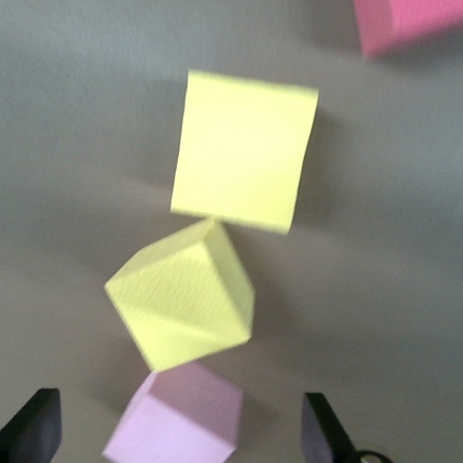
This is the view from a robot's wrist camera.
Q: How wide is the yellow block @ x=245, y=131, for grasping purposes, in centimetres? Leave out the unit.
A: 5.8
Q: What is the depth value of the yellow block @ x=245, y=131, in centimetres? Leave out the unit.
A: 18.9
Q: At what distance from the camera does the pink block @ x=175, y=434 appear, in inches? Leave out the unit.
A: 9.8
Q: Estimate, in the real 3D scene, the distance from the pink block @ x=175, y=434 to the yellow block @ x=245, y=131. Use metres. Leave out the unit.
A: 0.180
